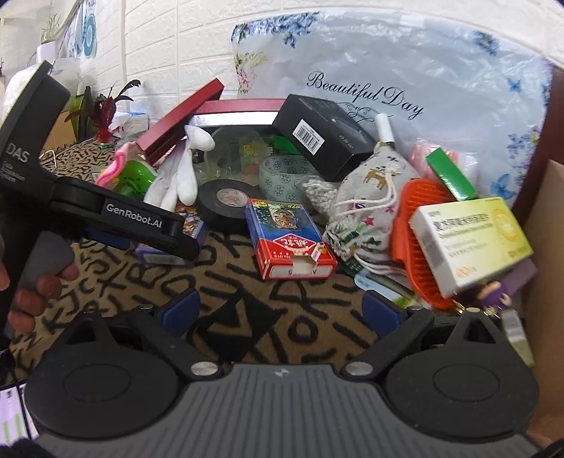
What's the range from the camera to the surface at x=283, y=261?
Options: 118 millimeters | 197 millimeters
197 millimeters
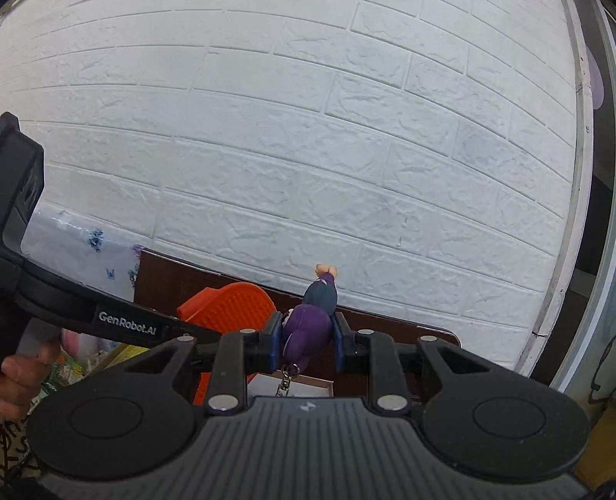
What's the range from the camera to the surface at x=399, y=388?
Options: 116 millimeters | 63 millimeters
63 millimeters
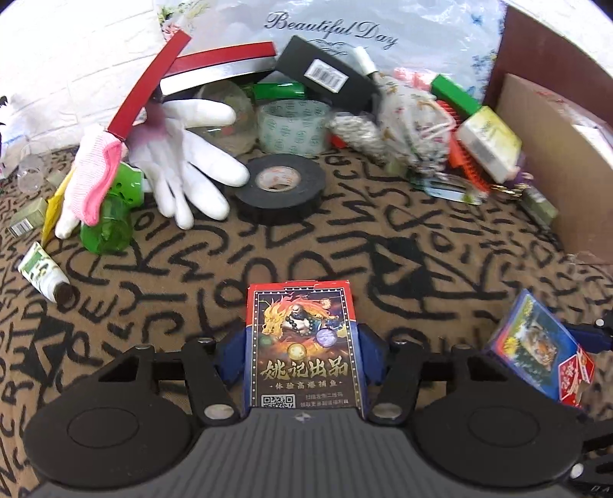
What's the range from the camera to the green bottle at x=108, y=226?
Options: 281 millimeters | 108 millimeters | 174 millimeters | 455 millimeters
174 millimeters
